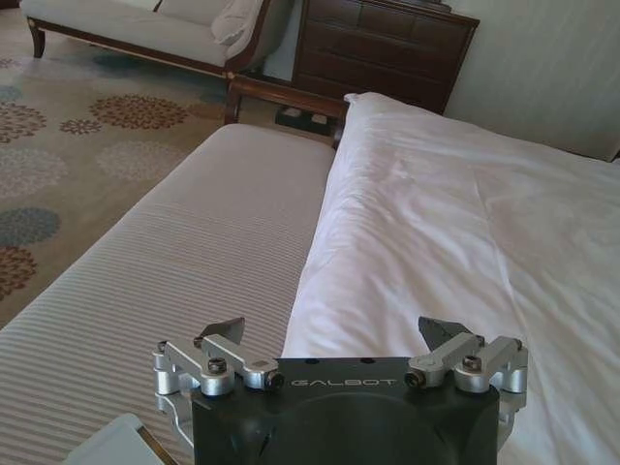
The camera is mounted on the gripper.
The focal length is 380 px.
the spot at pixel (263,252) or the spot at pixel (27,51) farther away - The spot at pixel (27,51).
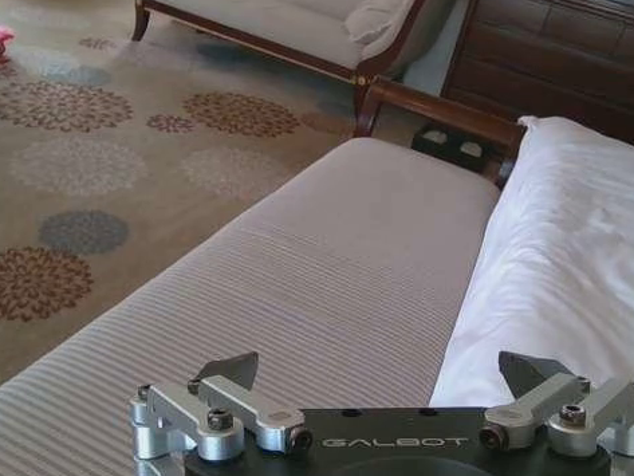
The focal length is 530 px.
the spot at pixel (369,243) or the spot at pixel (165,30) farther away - The spot at pixel (165,30).
